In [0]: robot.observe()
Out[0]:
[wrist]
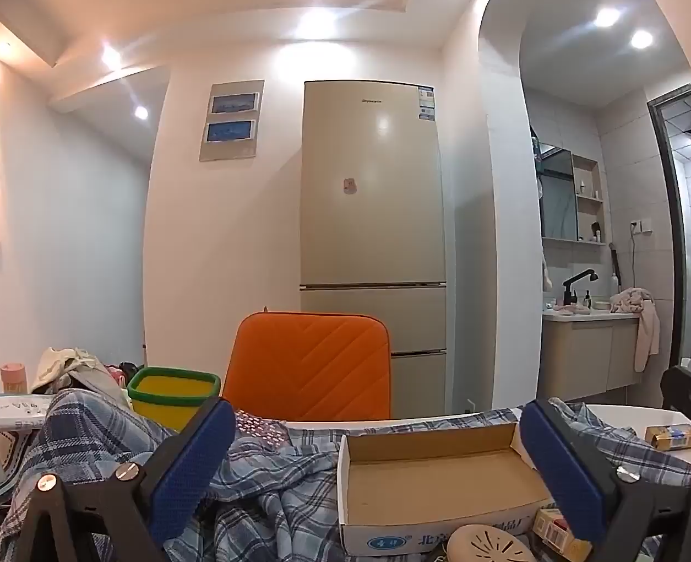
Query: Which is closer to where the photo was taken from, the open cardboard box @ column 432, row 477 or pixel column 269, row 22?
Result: The open cardboard box @ column 432, row 477
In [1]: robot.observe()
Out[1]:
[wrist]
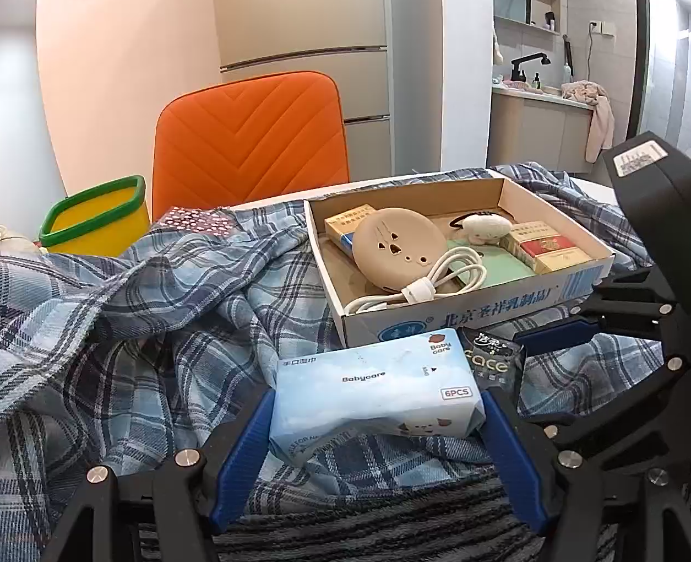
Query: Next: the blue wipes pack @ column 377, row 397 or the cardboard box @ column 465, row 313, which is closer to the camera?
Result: The blue wipes pack
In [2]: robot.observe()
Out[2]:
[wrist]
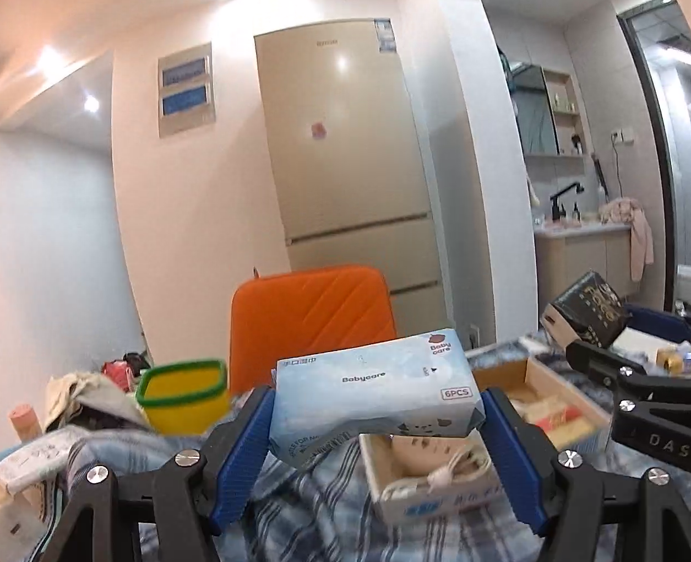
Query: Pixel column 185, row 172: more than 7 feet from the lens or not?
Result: No
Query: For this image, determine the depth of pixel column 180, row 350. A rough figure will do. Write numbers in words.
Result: Five feet
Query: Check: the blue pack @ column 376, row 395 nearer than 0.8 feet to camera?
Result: Yes
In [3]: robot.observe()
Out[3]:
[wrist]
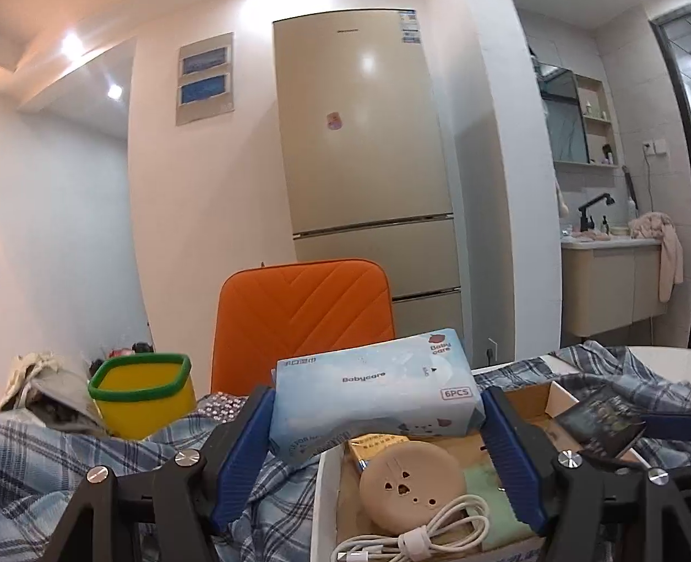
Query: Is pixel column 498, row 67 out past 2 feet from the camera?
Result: Yes
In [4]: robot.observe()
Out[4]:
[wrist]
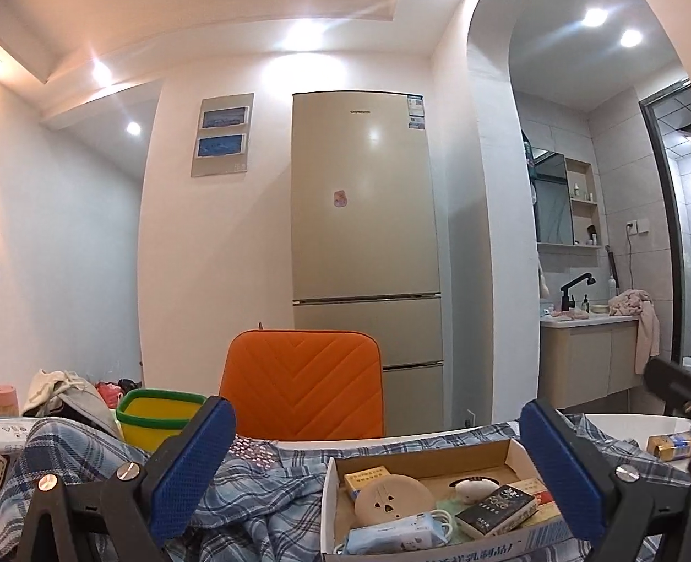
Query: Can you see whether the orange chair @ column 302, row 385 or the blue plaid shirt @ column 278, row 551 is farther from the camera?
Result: The orange chair
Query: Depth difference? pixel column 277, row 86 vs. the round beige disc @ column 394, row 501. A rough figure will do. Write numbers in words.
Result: Five feet
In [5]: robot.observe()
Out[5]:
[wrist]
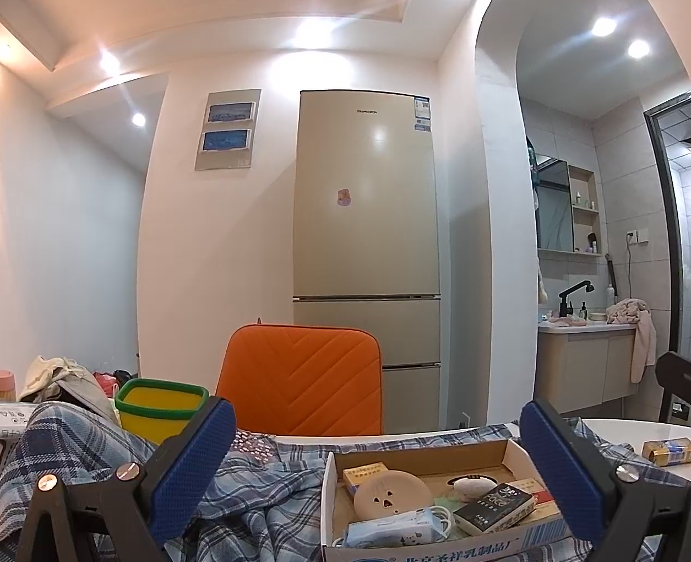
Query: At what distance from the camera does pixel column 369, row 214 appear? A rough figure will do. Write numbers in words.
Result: Four feet
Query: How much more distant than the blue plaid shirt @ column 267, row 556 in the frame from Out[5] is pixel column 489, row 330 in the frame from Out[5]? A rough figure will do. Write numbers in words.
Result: Four feet
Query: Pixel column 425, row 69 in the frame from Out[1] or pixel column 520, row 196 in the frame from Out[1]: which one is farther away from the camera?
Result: Pixel column 425, row 69 in the frame from Out[1]
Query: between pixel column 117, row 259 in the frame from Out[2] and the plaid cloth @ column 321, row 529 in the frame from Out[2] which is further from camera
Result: Pixel column 117, row 259 in the frame from Out[2]
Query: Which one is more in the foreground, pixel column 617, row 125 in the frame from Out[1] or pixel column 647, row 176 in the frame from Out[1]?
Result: Pixel column 647, row 176 in the frame from Out[1]
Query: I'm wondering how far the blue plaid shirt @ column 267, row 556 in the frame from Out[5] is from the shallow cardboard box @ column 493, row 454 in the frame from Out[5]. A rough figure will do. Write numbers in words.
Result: One foot
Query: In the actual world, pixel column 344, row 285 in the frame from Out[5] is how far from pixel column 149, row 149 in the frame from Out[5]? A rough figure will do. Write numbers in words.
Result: Nine feet
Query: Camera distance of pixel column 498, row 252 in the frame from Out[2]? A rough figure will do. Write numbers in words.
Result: Four feet
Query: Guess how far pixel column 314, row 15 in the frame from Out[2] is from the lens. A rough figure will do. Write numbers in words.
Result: Five feet
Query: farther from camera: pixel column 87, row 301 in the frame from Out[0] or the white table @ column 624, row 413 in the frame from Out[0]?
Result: Pixel column 87, row 301 in the frame from Out[0]
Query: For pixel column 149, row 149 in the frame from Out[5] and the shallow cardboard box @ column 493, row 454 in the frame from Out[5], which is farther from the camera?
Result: Pixel column 149, row 149 in the frame from Out[5]
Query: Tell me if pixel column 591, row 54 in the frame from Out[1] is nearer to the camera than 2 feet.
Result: No
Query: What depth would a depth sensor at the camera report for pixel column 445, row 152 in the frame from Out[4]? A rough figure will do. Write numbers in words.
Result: Six feet
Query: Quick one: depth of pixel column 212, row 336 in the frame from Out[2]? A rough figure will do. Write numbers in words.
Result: Five feet
